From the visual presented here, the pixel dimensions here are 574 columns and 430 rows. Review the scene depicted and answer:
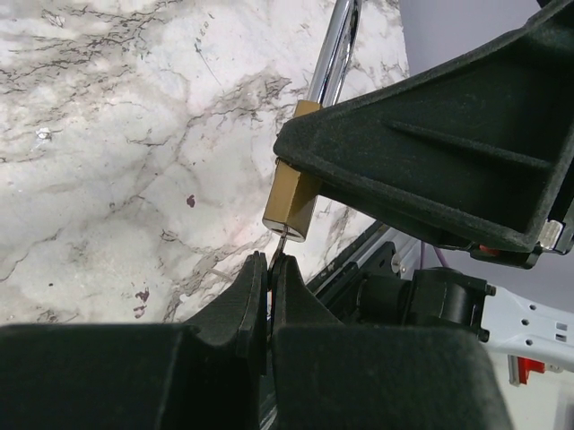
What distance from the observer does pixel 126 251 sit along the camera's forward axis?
243 millimetres

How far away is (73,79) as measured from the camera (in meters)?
0.215

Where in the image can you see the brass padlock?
(289,202)

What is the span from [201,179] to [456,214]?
22.3 centimetres

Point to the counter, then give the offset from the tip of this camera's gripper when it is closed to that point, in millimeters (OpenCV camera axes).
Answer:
[107,135], offset (-114, -74, 82)

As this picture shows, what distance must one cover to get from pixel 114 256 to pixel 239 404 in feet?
0.663

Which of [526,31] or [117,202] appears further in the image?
[117,202]

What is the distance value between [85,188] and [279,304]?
0.187 metres

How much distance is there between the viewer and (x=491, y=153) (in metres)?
0.100

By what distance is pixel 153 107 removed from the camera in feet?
0.833

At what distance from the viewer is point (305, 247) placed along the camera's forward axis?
0.384 metres

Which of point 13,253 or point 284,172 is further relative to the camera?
point 13,253

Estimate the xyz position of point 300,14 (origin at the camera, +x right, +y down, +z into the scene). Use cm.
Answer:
(1.1, -21.6, 36.8)

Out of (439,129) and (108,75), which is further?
(108,75)

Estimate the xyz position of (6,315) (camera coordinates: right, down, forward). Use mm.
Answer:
(-159, 54, 195)

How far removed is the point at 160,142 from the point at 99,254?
9.0 centimetres

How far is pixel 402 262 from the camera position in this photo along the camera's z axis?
559 mm

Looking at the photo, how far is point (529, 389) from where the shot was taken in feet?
6.155

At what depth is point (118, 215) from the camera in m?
0.238
